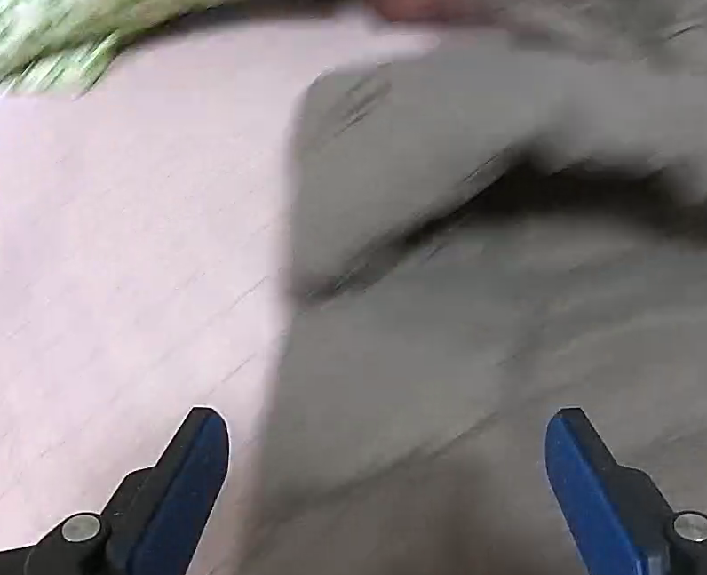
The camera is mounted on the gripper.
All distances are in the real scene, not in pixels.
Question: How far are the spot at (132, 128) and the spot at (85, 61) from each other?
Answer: roughly 16.3 centimeters

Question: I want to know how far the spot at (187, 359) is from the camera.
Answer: roughly 26.4 centimeters

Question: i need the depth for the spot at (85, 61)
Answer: roughly 50.6 centimeters

